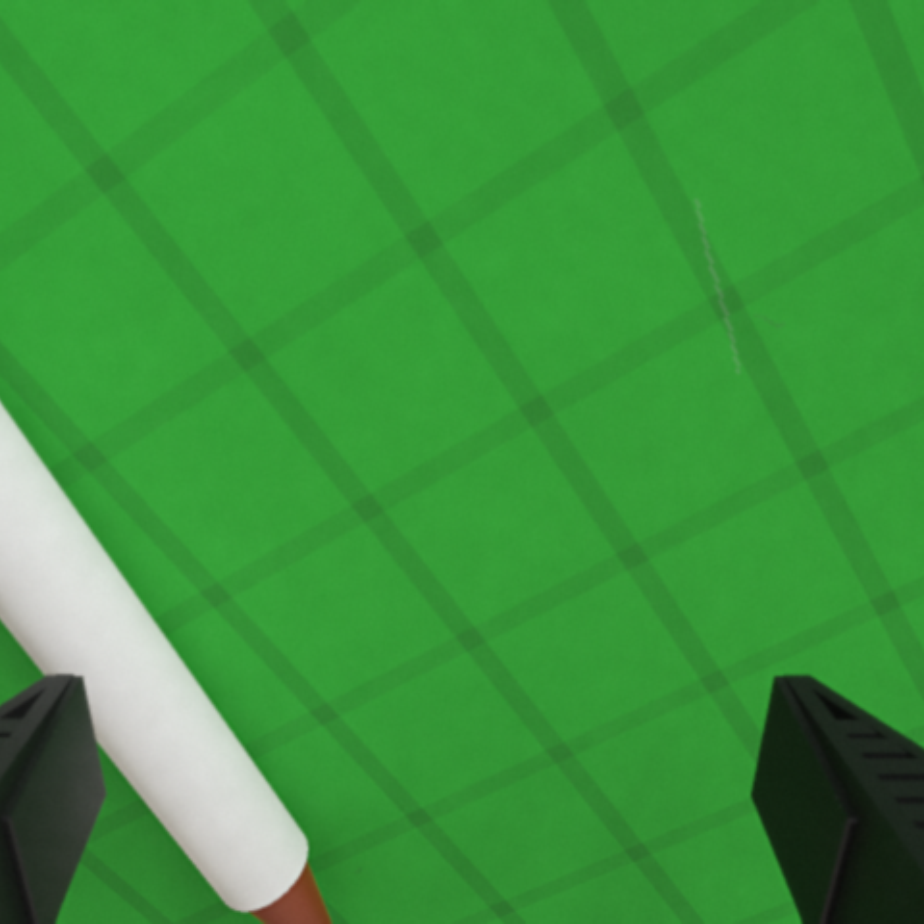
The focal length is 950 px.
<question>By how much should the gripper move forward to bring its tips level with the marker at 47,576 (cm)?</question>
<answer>1.0 centimeters ahead.</answer>
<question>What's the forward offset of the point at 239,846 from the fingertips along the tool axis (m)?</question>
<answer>I'd say 0.010 meters.</answer>
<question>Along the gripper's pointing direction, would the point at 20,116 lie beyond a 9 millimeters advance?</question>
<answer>yep</answer>
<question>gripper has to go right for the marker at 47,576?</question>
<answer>nope</answer>
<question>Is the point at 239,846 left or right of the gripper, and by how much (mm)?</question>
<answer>25 millimeters left.</answer>
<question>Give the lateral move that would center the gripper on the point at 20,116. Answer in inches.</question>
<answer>1.7 inches left to line up with the point at 20,116.</answer>
